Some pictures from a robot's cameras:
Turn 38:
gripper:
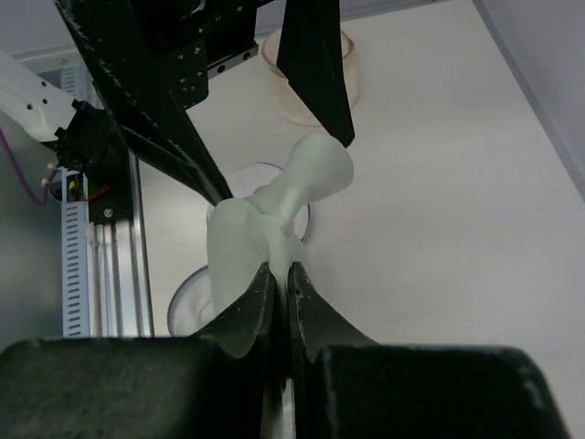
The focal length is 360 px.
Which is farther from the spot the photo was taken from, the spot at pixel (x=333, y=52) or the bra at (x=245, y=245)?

the spot at pixel (x=333, y=52)

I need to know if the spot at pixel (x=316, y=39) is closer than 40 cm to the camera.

yes

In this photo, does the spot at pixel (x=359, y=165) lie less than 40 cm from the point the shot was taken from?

no

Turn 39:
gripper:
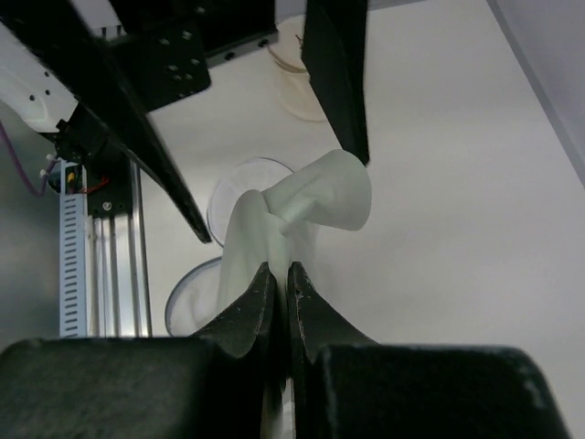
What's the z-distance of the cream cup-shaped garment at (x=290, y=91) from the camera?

62.3 cm

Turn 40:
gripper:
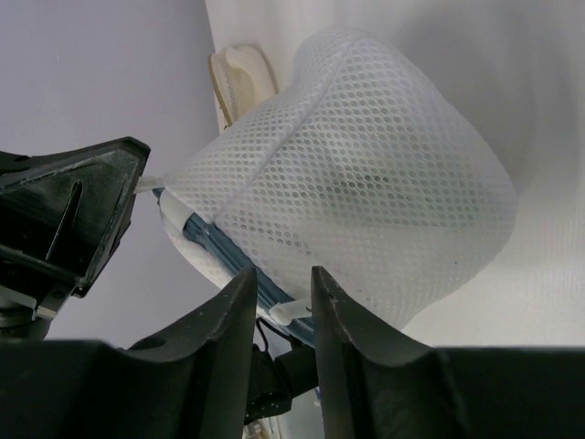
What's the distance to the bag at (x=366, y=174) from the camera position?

17.1 cm

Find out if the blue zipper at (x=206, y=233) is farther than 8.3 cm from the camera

yes

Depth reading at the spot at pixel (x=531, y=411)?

3.0 cm

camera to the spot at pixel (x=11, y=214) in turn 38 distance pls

60.5 cm

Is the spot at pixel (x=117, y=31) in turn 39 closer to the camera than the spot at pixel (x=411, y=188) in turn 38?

no

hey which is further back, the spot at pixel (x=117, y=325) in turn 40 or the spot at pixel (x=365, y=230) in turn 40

the spot at pixel (x=117, y=325) in turn 40

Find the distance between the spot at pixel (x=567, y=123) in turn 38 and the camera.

59.5 cm

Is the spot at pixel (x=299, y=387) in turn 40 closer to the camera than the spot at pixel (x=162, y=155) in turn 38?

no

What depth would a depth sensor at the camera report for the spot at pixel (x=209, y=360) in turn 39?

3.3 cm

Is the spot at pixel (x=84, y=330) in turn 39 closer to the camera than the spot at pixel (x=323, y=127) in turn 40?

no

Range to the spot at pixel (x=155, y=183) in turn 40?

18.3 cm

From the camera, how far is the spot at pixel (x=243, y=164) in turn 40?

17.2 cm

